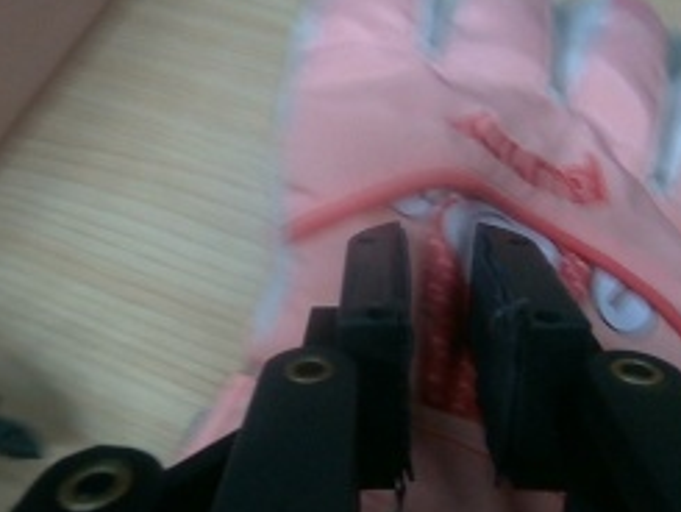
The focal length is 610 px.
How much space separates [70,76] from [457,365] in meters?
0.246

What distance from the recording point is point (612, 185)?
0.120 meters

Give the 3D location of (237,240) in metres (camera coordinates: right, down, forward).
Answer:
(-0.036, -0.005, 0.218)

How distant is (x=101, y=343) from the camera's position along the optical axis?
8.35 inches

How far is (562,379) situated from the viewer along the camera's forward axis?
75mm

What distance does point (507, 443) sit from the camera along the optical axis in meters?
0.078

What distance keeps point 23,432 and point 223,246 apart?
83mm

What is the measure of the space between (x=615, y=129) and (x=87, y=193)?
19.7cm

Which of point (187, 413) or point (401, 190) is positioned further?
point (187, 413)

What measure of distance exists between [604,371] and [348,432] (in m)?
0.032

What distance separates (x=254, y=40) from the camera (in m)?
0.263

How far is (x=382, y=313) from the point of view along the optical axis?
0.079 m

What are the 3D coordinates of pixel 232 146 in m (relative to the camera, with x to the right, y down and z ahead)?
(-0.042, -0.043, 0.238)

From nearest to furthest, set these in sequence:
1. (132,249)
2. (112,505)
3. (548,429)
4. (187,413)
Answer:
1. (112,505)
2. (548,429)
3. (187,413)
4. (132,249)

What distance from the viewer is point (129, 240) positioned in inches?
9.02

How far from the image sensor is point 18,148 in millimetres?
262

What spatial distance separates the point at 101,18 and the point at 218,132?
10.2 centimetres

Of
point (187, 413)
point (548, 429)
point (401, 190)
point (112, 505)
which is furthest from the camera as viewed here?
point (187, 413)

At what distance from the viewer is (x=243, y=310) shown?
20.6 centimetres

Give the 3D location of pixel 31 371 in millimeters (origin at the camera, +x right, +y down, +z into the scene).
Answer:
(-105, 40, 214)

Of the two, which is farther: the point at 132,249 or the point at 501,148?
the point at 132,249

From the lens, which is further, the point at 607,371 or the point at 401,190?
the point at 401,190

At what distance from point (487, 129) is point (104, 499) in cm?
10.1
